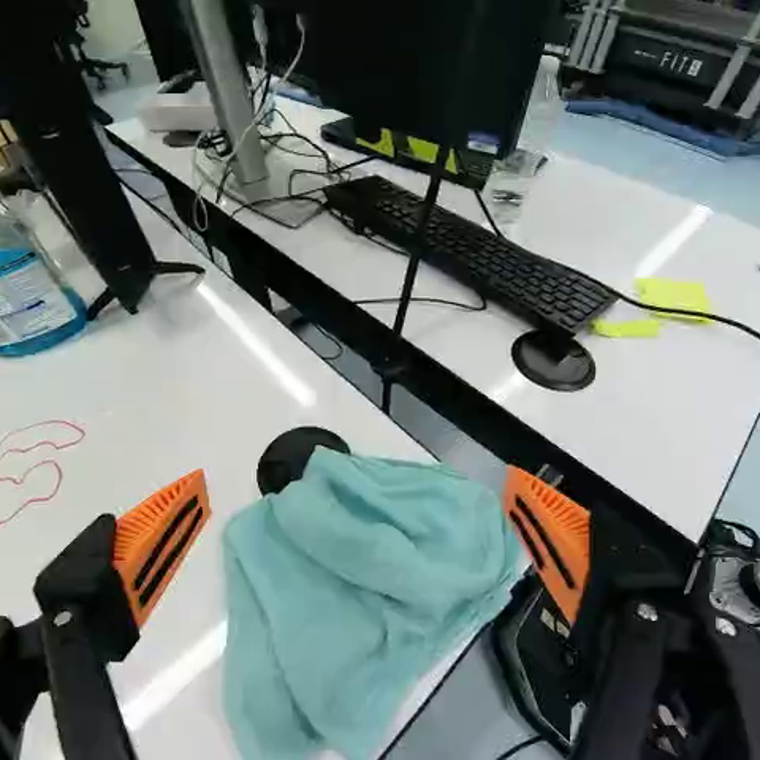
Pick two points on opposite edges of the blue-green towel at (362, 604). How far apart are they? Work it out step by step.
True size ~ 19.9 cm
Opposite edges: (228, 604), (504, 604)
Size in pixels = 504 - 228 = 276 px
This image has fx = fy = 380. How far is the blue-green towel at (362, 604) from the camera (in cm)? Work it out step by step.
Depth = focal length * true size / size in pixels = 380 * 19.9 / 276 = 27.4 cm
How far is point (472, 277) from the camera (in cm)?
47.3
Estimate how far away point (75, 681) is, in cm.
8.7
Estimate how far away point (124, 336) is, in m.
0.45
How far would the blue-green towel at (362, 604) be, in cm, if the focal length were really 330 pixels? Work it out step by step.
Depth = focal length * true size / size in pixels = 330 * 19.9 / 276 = 23.8 cm
